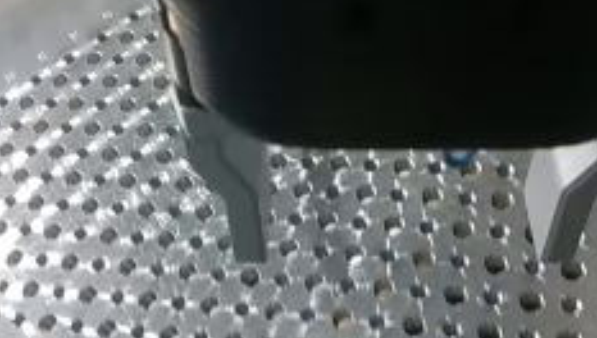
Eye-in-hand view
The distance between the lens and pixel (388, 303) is 0.298 metres.
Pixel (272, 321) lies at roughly 0.308 metres from the camera.
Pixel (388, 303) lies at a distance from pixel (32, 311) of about 0.155 metres.
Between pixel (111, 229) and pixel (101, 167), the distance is 0.035 metres.
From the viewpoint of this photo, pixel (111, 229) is 0.353 metres away.
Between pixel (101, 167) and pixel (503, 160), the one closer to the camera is pixel (503, 160).
